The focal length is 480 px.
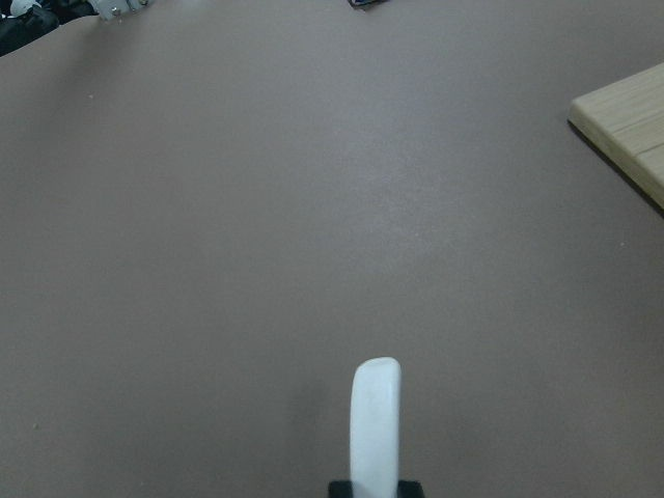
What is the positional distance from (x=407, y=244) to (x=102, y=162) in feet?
0.909

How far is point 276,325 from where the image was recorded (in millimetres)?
295

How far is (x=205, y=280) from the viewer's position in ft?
1.062

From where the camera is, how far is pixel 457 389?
25.4cm

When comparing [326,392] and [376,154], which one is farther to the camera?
[376,154]

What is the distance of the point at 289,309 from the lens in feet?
0.982

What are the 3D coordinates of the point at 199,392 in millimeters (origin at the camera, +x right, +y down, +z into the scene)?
(-78, 85, 279)

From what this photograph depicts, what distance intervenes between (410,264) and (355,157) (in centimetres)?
10.4

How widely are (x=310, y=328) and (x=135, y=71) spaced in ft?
1.162

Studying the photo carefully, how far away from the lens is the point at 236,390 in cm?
27.6

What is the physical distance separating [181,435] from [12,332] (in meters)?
0.156

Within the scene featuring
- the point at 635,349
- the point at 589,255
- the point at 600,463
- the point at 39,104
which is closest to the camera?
the point at 600,463

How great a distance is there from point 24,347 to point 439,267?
279mm

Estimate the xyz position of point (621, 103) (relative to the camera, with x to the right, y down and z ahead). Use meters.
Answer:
(0.195, -0.097, 0.323)

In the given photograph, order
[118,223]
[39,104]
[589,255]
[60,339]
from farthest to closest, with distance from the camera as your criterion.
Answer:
[39,104] > [118,223] > [60,339] > [589,255]

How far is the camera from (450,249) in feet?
0.994

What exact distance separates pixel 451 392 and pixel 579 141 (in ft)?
0.660

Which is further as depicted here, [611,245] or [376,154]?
[376,154]

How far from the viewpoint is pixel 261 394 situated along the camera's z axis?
27.2cm

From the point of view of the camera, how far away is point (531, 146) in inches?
13.30

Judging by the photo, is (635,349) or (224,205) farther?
(224,205)

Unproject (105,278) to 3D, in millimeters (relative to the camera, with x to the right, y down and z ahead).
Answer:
(-162, 22, 340)

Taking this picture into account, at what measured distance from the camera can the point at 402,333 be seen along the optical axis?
0.909ft
